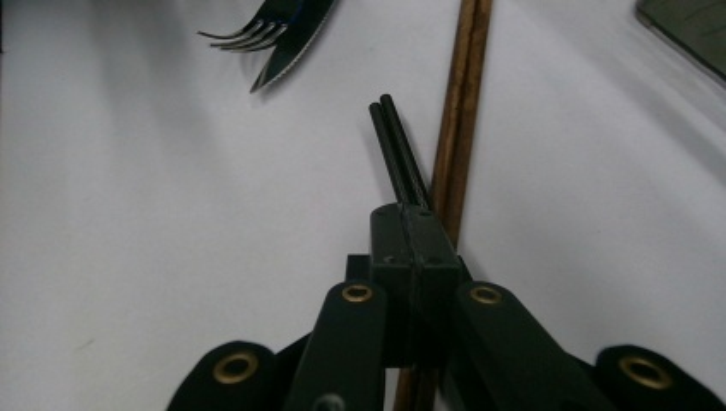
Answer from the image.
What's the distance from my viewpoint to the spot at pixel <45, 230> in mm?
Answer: 141
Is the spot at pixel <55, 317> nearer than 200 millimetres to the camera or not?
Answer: yes
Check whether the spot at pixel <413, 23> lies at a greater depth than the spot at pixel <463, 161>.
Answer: yes
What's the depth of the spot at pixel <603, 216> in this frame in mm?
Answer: 117
